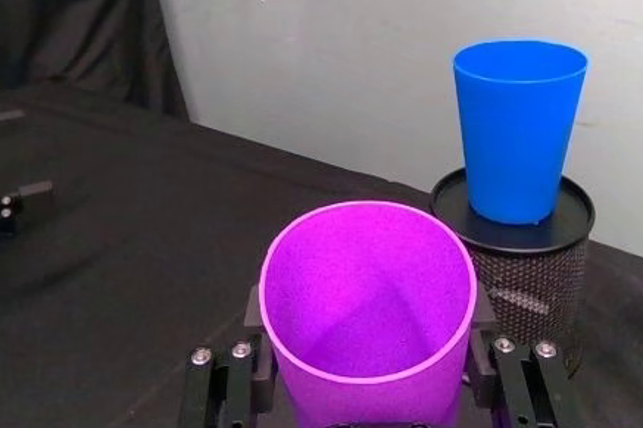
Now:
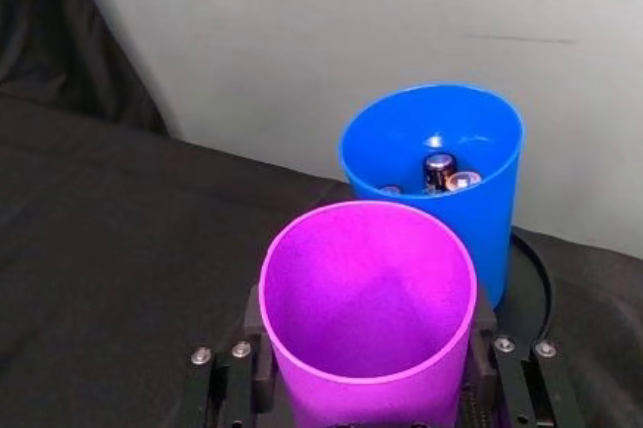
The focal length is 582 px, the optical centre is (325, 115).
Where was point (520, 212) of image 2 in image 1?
hidden
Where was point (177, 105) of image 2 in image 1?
hidden
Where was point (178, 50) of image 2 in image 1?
[228, 96]
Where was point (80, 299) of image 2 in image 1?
[152, 232]
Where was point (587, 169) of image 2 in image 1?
hidden
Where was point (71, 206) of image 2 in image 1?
[144, 170]
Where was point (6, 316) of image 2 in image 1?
[83, 236]
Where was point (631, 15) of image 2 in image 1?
out of view
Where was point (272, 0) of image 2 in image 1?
[329, 59]
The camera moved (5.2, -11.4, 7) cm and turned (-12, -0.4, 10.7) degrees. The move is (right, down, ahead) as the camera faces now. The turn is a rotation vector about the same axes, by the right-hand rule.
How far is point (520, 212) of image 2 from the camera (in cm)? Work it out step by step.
Match in image 1: hidden, so can't triangulate
Depth by eye ≈ 81.5 cm
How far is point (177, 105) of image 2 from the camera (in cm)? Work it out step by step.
Match in image 1: hidden, so can't triangulate
Depth by eye ≈ 110.0 cm
